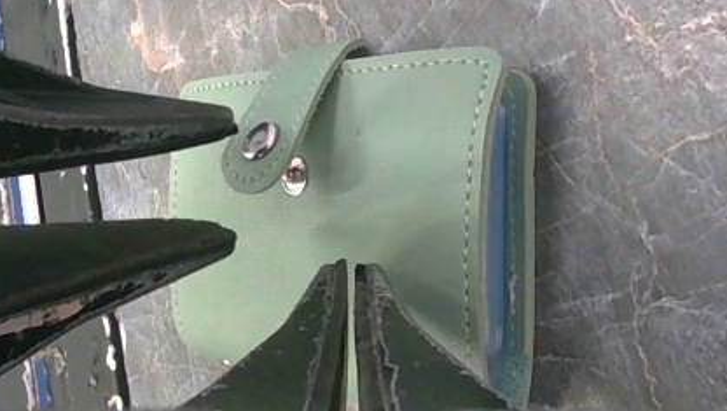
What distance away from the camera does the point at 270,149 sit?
0.535ft

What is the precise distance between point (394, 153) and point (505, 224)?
2.7 centimetres

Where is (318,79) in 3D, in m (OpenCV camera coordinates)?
(-0.010, -0.028, 0.166)

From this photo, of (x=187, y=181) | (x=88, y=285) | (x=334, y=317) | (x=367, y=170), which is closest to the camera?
(x=334, y=317)

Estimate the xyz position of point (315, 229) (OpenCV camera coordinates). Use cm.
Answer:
(-1.1, 0.5, 17.0)

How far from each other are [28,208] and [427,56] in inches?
9.19

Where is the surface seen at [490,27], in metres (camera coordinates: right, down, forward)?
(0.027, -0.038, 0.162)

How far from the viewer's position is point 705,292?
13.2cm

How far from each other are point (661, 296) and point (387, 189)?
5.6cm

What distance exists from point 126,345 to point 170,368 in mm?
28

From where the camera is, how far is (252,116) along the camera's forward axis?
173 mm

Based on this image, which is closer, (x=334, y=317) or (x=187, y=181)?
(x=334, y=317)

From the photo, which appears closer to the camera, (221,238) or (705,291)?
(705,291)

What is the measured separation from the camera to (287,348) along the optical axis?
0.10 meters

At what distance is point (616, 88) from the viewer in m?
0.14

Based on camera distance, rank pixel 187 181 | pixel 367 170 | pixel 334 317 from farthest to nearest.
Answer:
pixel 187 181
pixel 367 170
pixel 334 317

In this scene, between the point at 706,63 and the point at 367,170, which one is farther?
the point at 367,170

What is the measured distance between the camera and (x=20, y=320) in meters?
0.13

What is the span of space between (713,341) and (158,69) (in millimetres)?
191

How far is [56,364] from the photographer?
308 mm

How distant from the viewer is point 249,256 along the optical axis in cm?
18.6

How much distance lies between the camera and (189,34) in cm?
23.9
